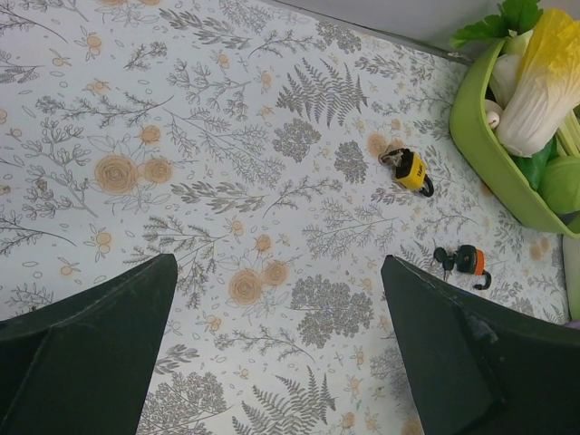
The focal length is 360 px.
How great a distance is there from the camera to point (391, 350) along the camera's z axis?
0.493 meters

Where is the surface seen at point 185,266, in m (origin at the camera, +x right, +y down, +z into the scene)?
(-0.103, 0.049, 0.376)

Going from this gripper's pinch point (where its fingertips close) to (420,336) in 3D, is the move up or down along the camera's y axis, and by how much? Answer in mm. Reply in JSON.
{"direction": "down", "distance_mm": 19}

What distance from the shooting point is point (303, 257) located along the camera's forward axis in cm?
44.4

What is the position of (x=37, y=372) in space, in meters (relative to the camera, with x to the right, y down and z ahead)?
(-0.047, 0.029, 0.067)

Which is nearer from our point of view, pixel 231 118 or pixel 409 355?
pixel 409 355

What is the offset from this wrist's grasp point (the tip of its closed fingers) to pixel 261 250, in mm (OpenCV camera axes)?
(-24, 17, 270)

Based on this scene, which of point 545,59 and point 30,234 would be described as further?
point 545,59

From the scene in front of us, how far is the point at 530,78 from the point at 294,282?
17.89 inches

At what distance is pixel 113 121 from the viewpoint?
0.360 metres

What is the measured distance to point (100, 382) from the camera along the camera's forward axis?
0.293ft

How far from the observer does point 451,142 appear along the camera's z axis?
609 millimetres

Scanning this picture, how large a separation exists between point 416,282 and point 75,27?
0.407 m

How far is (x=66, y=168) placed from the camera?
0.335m

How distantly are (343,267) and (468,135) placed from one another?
0.313m

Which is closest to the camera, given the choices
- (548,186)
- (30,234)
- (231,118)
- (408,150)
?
(30,234)

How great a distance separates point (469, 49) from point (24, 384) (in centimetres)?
76.3

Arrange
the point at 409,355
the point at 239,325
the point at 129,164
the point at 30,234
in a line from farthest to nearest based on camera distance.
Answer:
the point at 239,325 > the point at 129,164 > the point at 30,234 > the point at 409,355

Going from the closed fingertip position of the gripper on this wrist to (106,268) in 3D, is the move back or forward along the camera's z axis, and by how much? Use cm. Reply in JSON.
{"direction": "forward", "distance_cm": 19.1}

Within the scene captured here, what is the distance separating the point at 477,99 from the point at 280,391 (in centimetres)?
50.4

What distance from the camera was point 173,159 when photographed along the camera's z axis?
0.383 m

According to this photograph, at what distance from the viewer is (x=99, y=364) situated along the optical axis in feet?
0.293

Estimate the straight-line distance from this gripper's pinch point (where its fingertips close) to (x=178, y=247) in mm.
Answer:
250

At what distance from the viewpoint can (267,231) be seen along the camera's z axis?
42.5 cm

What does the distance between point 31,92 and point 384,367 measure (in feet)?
1.696

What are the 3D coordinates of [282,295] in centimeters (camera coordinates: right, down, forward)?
(-0.1, 8.9, 42.4)
